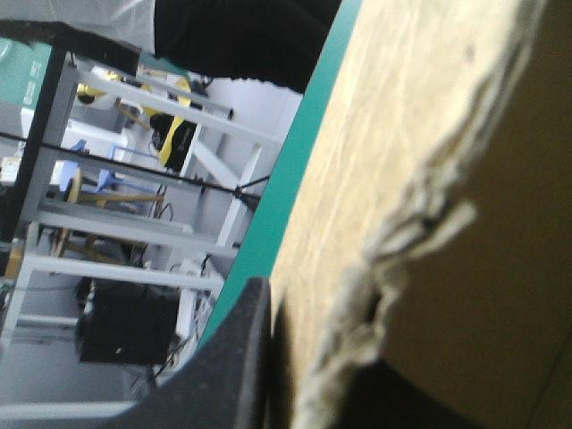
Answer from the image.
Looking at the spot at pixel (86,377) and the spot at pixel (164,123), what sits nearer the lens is the spot at pixel (86,377).
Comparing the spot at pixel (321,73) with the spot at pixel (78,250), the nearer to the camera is the spot at pixel (321,73).
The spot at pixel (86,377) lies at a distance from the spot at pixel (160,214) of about 1.11 meters.
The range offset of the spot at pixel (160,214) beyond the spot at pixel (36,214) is 1.46 meters.
